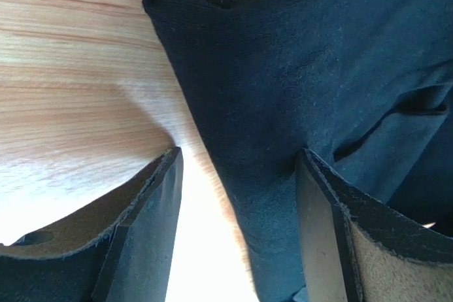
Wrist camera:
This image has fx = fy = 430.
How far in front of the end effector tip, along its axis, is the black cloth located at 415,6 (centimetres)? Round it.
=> 6 centimetres
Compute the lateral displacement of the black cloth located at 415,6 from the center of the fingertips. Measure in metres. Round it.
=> Right by 0.07 metres
